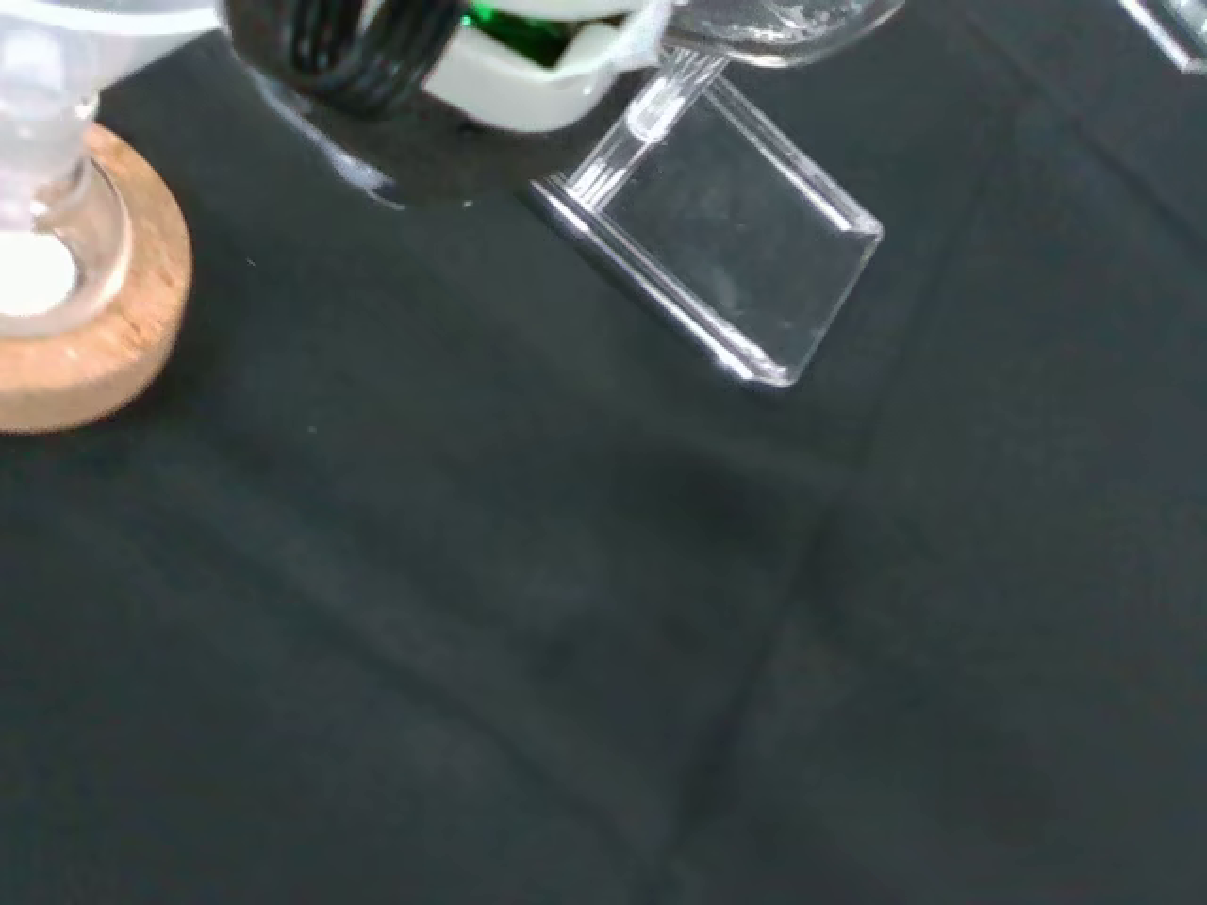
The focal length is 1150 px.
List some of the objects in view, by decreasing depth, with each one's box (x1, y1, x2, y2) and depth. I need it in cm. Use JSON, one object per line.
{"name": "clear acrylic stand", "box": [534, 49, 883, 387], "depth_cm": 42.1}
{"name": "round cork coaster", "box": [0, 126, 192, 434], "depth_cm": 27.8}
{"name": "clear glass dripper", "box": [0, 0, 219, 337], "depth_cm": 26.7}

